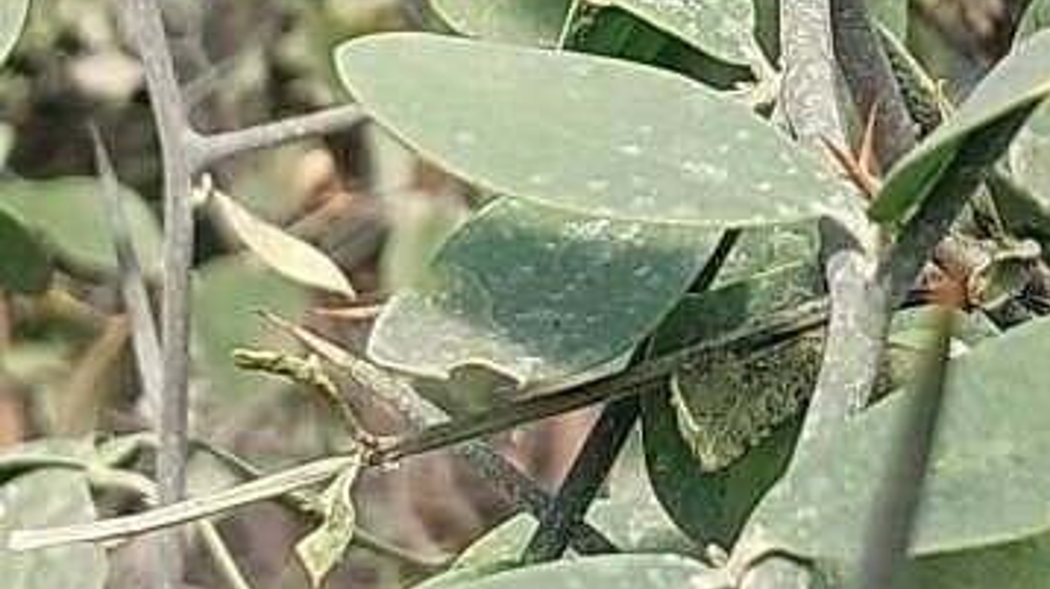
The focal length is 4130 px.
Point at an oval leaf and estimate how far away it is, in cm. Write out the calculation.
Location: (585, 133)
Edges: (338, 68), (849, 203)
Span in pixels = √((849 − 338)² + (203 − 68)²) = 529 px
Real span ≈ 3.8 cm
Distance = focal length × real span ÷ span in pixels = 4130 × 3.8 ÷ 529 = 29.7 cm
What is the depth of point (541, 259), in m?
0.349
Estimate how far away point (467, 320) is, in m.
0.351
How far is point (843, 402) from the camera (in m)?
0.291
